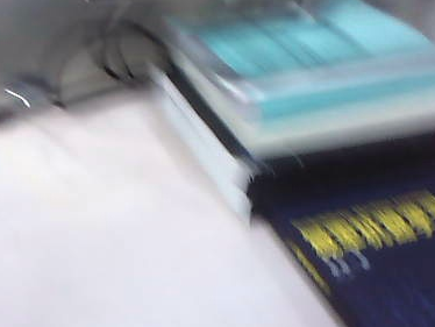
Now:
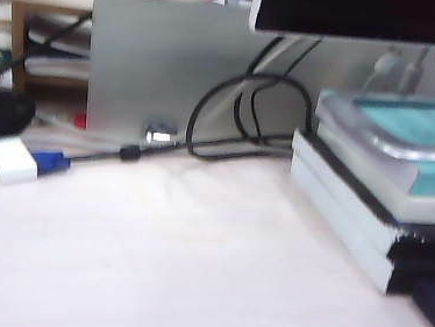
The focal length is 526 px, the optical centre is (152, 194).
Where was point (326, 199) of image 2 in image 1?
[194, 137]
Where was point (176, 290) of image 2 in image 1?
[60, 261]
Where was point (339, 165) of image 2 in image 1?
[200, 104]
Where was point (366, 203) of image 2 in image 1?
[224, 142]
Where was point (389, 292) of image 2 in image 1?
[250, 220]
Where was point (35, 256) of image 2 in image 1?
out of view
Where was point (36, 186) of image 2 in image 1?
out of view
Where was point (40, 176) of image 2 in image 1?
out of view
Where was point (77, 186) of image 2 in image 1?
out of view
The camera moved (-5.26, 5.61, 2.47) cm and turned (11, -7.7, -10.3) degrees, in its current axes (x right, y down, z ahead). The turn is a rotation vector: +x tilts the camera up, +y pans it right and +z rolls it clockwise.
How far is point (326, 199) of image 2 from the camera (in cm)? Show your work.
In image 1: (194, 137)
Lens distortion: small
Corrected for the turn = (194, 137) rotated by (-11, 7.7, 10.3) degrees = (267, 253)
Parallax in x = 267 - 326 = -59 px
Pixels from centre = 267 - 152 = 115 px
Depth = (focal length * move right - pixels from centre * move ahead) / parallax = (526 * (-5.26) - 115 * 2.47) / (-59) = (-2766.76 - 284.05) / (-59) = -3050.81 / (-59) = 51.7 cm
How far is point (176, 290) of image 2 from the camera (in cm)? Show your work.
In image 1: (60, 261)
Lens distortion: small
Corrected for the turn = (60, 261) rotated by (-11, 7.7, 10.3) degrees = (109, 353)
Parallax in x = 109 - 176 = -67 px
Pixels from centre = 109 - 152 = -43 px
Depth = (focal length * move right - pixels from centre * move ahead) / parallax = (526 * (-5.26) - (-43) * 2.47) / (-67) = (-2766.76 - (-106.21)) / (-67) = -2660.55 / (-67) = 39.7 cm
